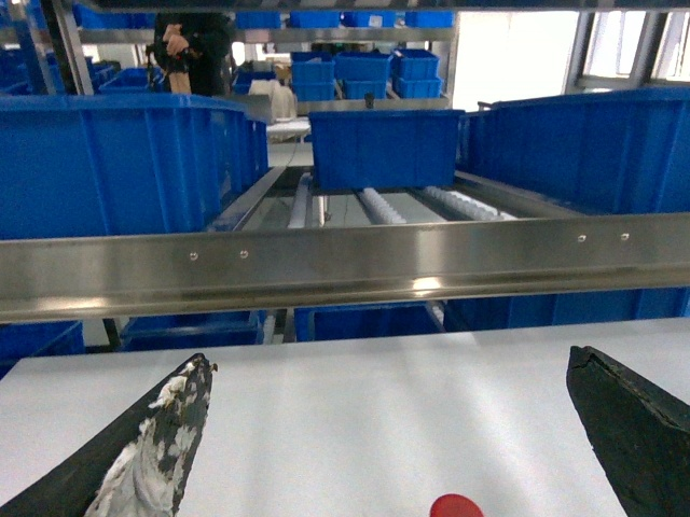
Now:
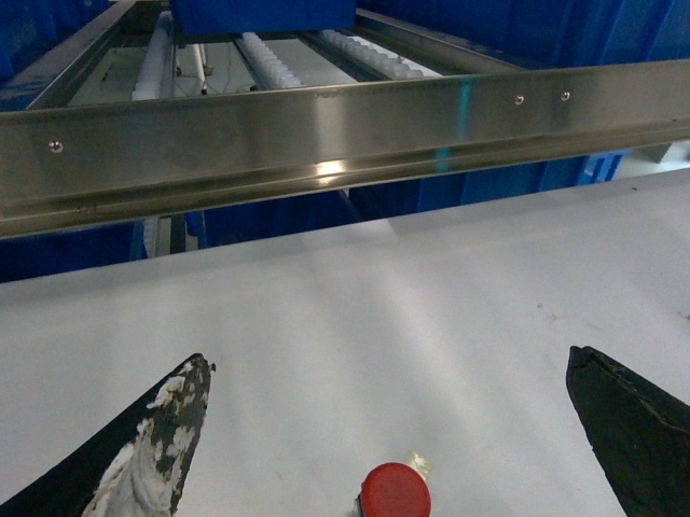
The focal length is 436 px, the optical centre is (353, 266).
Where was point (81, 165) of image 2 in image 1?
[255, 267]
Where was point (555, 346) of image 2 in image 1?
hidden
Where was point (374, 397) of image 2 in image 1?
[450, 469]
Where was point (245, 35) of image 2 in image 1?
[365, 189]
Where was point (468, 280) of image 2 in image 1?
[542, 387]
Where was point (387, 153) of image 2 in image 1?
[471, 274]
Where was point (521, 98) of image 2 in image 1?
[583, 237]
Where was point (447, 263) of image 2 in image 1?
[523, 371]
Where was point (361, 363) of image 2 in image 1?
[441, 440]
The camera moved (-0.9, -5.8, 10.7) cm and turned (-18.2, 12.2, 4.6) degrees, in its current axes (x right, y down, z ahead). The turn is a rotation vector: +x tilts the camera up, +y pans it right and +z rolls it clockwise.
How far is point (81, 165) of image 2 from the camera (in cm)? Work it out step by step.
Same point in image 1: (255, 267)
Lens distortion: small
With the camera's turn undone = (255, 267) rotated by (18.2, -12.2, -4.6) degrees = (137, 131)
Disparity in x = 137 - 81 = 56 px
Pixels from centre = 137 - 353 = -216 px
Depth = (focal length · move right - pixels from centre · move ahead) / disparity = (436 · (-0.9) - (-216) · 10.7) / 56 = (-392.4 - (-2311.2)) / 56 = 1918.8 / 56 = 34.3 cm
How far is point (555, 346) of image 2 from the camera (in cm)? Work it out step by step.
Same point in image 1: hidden, so can't triangulate
Estimated depth ≈ 40.6 cm
